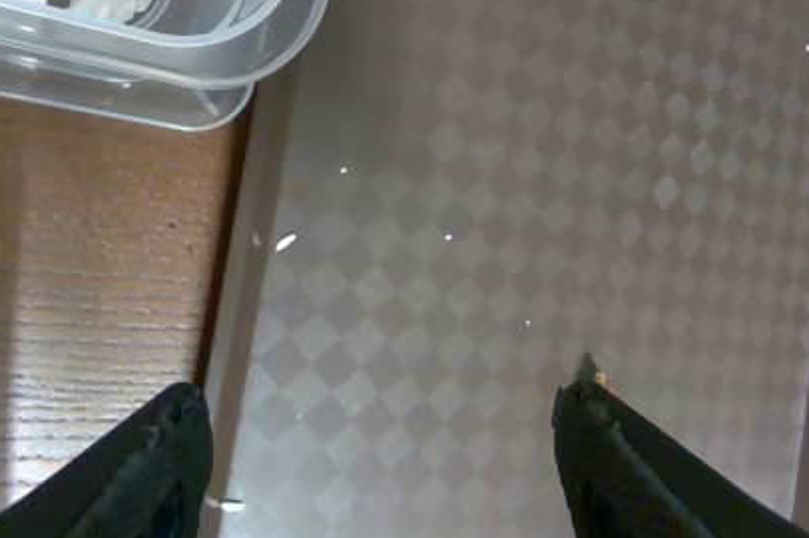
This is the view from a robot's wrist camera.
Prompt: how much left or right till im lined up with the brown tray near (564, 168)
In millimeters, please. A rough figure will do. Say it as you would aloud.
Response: Right: seventy-two millimetres.

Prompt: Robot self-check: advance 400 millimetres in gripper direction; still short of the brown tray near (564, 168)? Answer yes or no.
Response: No.

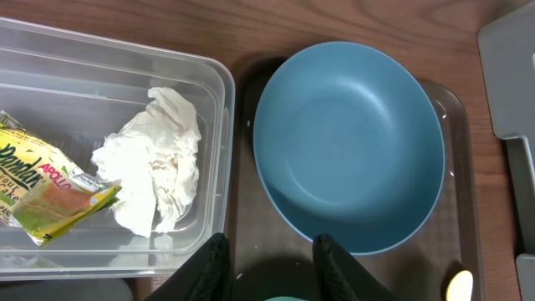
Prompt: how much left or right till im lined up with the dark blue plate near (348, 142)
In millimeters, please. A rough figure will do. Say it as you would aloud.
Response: Right: eighty-eight millimetres.

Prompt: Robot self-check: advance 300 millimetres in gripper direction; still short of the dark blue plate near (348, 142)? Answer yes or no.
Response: No.

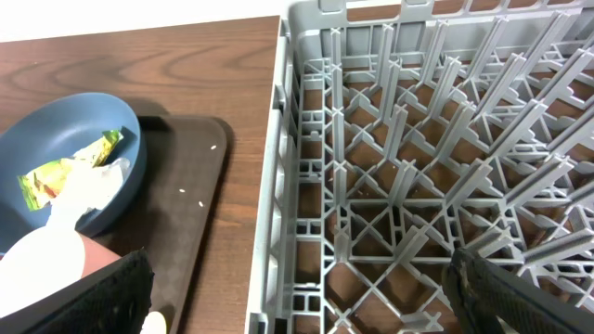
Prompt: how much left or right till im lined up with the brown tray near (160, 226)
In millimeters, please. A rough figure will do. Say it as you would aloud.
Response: Left: one hundred forty-eight millimetres.

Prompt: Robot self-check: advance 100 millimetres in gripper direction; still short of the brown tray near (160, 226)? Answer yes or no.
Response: Yes.

